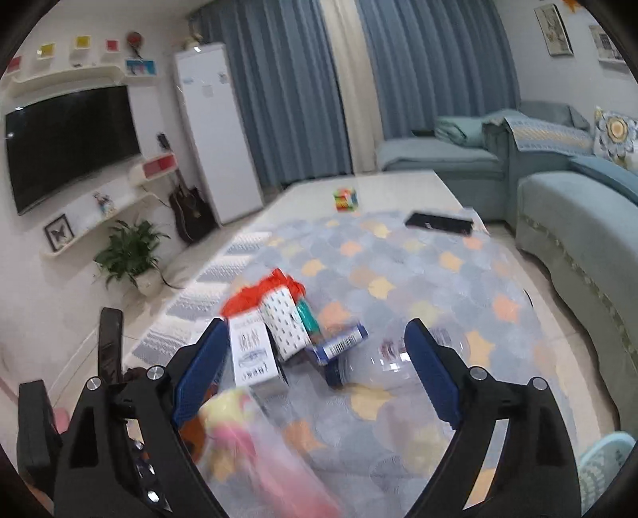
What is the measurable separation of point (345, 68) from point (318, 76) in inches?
9.75

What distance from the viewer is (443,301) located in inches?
12.99

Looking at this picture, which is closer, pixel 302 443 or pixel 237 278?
pixel 302 443

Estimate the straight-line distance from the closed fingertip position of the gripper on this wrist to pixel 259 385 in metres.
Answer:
0.16

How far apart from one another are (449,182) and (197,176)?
208.8cm

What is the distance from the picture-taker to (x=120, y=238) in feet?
3.76

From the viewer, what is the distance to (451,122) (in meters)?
1.28

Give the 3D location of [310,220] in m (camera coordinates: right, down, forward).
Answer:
(-0.025, -0.114, 0.706)

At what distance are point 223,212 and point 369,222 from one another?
179.8 centimetres

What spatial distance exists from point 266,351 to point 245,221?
198.7 cm

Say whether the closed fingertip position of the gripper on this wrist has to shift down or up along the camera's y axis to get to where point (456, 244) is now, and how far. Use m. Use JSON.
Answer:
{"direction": "up", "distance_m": 0.067}

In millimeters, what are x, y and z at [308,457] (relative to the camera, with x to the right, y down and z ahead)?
(-10, 188, 177)

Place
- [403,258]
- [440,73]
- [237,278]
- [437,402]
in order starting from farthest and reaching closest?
1. [440,73]
2. [237,278]
3. [403,258]
4. [437,402]

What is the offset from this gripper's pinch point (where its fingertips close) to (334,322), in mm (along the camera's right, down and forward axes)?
(21, 54, 219)

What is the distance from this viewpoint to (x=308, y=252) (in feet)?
1.77

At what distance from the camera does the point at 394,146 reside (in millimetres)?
1509

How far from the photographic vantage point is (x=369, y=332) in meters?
0.32

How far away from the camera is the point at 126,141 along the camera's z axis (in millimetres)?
1194

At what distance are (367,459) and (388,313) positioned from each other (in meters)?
0.21

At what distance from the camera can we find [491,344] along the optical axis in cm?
23.7

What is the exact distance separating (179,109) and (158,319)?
2222 mm

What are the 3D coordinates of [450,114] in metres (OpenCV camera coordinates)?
(1.188, -1.313, 1.703)

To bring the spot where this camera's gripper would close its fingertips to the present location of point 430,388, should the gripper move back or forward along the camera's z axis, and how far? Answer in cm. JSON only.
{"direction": "back", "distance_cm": 5.0}

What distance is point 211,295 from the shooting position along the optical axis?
1.549 ft

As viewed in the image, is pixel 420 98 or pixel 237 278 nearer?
pixel 237 278

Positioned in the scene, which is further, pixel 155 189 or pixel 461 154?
pixel 155 189

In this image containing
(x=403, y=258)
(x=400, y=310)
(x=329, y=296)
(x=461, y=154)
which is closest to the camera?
(x=400, y=310)
